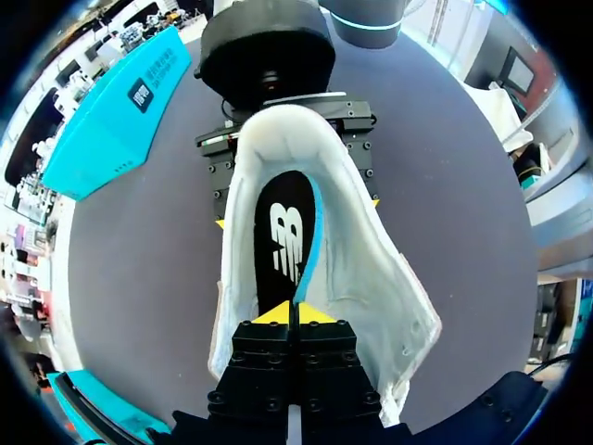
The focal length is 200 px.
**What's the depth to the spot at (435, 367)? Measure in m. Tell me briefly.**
The camera sees the spot at (435, 367) at a depth of 0.130 meters.

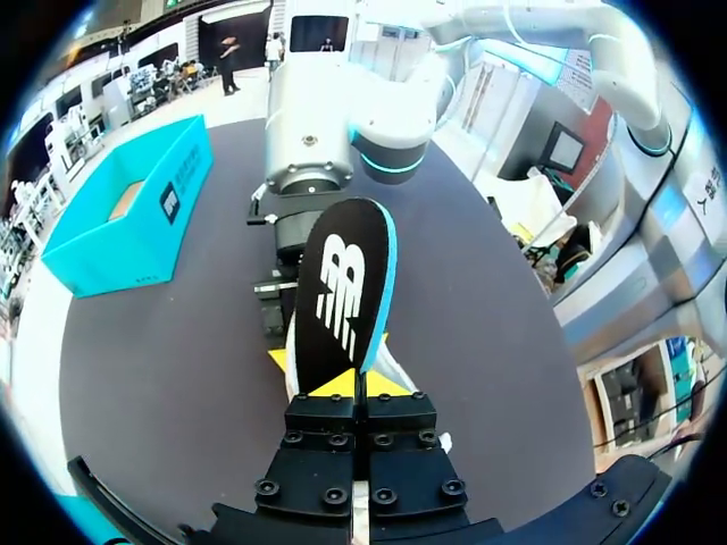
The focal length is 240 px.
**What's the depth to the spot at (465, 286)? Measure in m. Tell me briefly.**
The camera sees the spot at (465, 286) at a depth of 0.353 meters.

